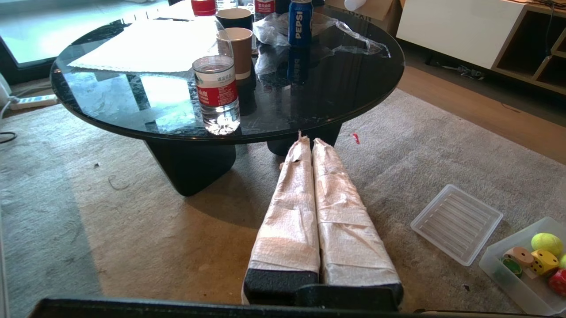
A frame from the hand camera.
The tennis ball at [546, 244] has a depth from the camera of 78.9cm.
From where the picture was taken, pixel [263, 93] is about 61.1cm away.
Comparing how far pixel [151, 160] and pixel [481, 294] are from the camera, the nearer is pixel [481, 294].
In this photo, of pixel [334, 108] and pixel [385, 133], the more distant one is pixel [385, 133].
The camera is separated from pixel [478, 272] by 78.3cm.
The camera depth at pixel [20, 141] is 117.7cm.
Pixel [151, 160] lies at a distance from the tennis ball at [546, 244] of about 129.0cm.
